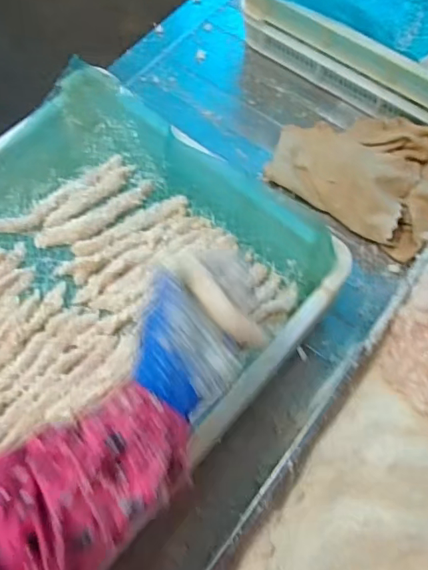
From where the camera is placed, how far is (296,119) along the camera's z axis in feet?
2.362

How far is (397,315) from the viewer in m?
0.507

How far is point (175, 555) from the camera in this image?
502 millimetres

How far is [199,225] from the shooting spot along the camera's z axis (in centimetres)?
56.4

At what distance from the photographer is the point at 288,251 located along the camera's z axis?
0.532m

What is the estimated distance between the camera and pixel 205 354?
0.367 meters

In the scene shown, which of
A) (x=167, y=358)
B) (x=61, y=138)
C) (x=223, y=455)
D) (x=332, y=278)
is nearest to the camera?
(x=167, y=358)

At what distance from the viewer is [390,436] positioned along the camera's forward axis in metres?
0.472

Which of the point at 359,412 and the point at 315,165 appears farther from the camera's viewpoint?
the point at 315,165

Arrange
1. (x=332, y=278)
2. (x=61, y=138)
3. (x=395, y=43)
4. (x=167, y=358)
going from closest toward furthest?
(x=167, y=358) < (x=332, y=278) < (x=61, y=138) < (x=395, y=43)

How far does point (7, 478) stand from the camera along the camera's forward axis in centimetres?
31.1

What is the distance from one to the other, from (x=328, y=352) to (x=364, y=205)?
0.187m

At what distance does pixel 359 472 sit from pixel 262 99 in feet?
1.728

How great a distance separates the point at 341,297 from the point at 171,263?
0.273 m

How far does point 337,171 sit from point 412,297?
0.668ft

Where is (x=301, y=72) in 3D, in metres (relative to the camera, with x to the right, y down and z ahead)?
(0.134, -0.316, 0.746)

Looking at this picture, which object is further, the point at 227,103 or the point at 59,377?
the point at 227,103

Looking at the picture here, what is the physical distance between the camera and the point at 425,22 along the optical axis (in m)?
0.689

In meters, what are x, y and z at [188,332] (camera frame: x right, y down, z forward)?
(-0.016, 0.034, 0.363)

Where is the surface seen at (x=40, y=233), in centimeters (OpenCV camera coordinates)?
(-18.4, -5.5, 56.9)

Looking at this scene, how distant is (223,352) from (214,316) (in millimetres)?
33

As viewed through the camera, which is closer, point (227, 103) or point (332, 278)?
point (332, 278)

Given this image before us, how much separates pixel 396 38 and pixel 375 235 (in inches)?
11.33
